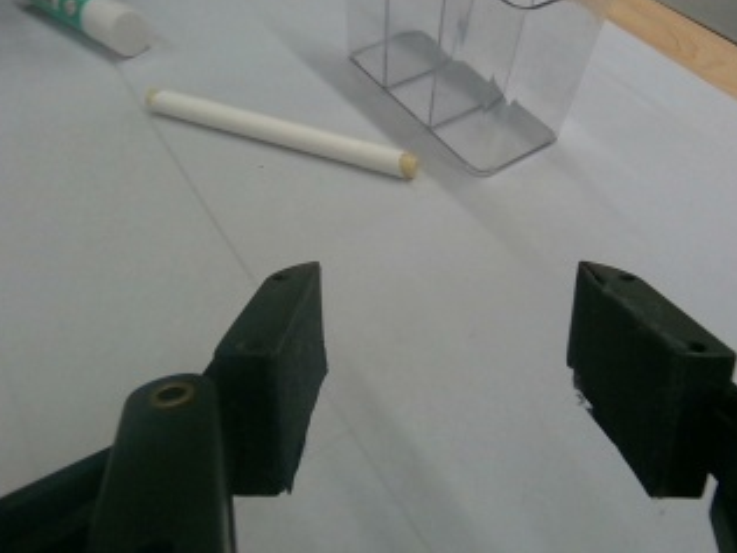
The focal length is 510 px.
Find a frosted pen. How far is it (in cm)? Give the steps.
Location: (367, 155)
Edges: (147, 98), (415, 167)
Apparent size = sqrt((415 - 147)^2 + (167 - 98)^2) = 277 px
Real size: about 14.5 cm
Depth = focal length * real size / apparent size = 510 * 14.5 / 277 = 26.7 cm
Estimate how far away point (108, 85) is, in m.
0.28
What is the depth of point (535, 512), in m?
0.17
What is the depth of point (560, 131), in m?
0.28
